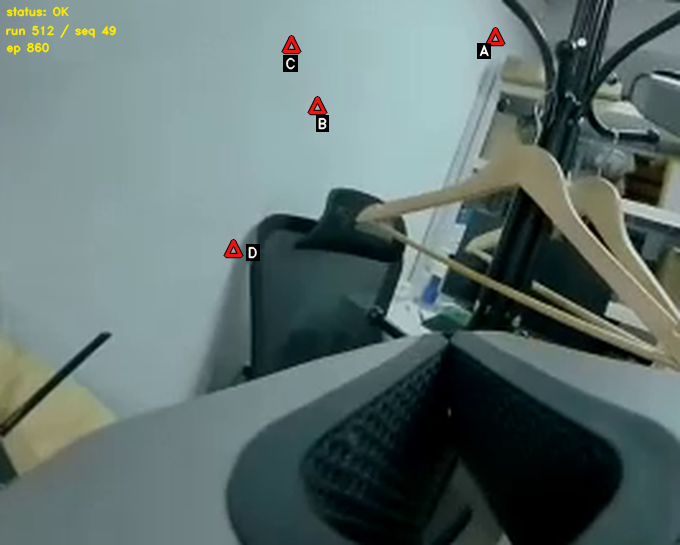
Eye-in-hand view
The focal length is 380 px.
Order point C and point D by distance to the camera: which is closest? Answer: point C
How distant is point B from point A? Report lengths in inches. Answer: about 52.0 in
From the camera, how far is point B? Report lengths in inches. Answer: about 34.6 in
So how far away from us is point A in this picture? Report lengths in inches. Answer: about 61.6 in
